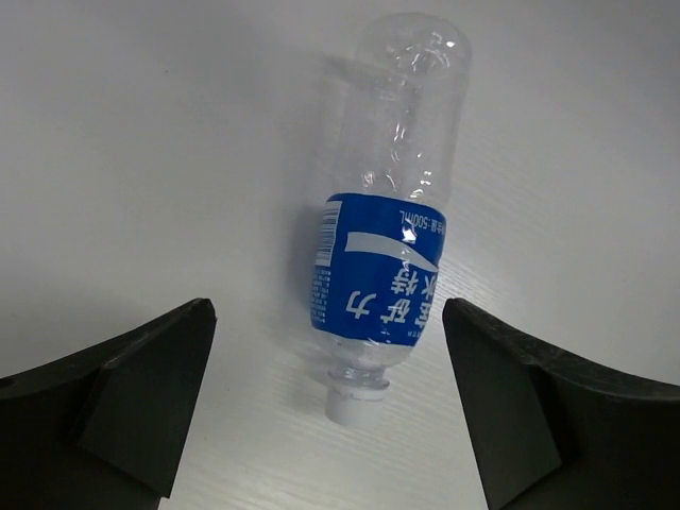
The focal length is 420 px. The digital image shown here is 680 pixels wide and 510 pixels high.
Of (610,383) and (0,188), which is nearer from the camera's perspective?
(610,383)

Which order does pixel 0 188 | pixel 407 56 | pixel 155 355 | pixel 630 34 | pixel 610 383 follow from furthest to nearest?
1. pixel 630 34
2. pixel 407 56
3. pixel 0 188
4. pixel 155 355
5. pixel 610 383

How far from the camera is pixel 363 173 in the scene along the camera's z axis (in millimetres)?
257

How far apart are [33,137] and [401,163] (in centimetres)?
20.2

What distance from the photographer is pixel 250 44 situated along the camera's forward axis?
24.2 centimetres

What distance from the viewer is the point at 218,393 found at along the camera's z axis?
0.23 m

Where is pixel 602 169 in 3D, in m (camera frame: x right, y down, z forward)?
(0.198, -0.070, 0.314)

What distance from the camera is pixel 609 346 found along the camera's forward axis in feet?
1.00

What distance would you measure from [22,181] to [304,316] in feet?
0.52

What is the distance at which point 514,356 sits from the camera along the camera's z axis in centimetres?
9.0

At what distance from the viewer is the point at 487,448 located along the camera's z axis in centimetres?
10.8

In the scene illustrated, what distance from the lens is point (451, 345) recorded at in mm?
144

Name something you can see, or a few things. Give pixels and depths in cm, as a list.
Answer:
- bottle (388, 213): 19.4 cm

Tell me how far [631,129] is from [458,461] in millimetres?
285

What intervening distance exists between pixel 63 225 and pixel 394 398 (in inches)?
8.17

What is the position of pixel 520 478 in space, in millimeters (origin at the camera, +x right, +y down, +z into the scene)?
(38, 46, 87)

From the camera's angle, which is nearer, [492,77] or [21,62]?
[21,62]

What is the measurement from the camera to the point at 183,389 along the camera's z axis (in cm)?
12.2
